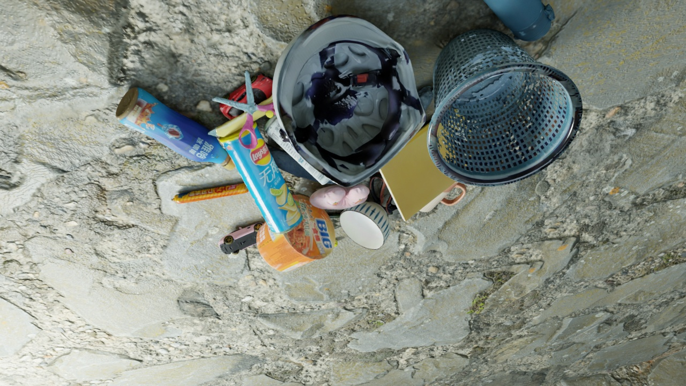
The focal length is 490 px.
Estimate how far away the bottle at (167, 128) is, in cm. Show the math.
Endpoints: (121, 99), (233, 168)
Actual span ~ 22.7 cm
Span in pixels = sqrt((233 - 121)**2 + (168 - 99)**2) = 132 px
Depth = focal length * actual span / span in pixels = 490 * 22.7 / 132 = 84.3 cm
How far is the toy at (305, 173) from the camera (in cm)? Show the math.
Endpoints: (271, 148), (433, 113)
Actual span ~ 31.2 cm
Span in pixels = sqrt((433 - 271)**2 + (148 - 113)**2) = 166 px
Depth = focal length * actual span / span in pixels = 490 * 31.2 / 166 = 92.1 cm
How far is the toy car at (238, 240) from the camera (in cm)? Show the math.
Endpoints: (219, 246), (263, 223)
Actual span ~ 11.3 cm
Span in pixels = sqrt((263 - 219)**2 + (246 - 223)**2) = 50 px
Depth = focal length * actual span / span in pixels = 490 * 11.3 / 50 = 110.7 cm
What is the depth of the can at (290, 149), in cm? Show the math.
Endpoints: (267, 121), (323, 185)
Actual span ~ 15.0 cm
Span in pixels = sqrt((323 - 267)**2 + (185 - 121)**2) = 85 px
Depth = focal length * actual span / span in pixels = 490 * 15.0 / 85 = 86.5 cm
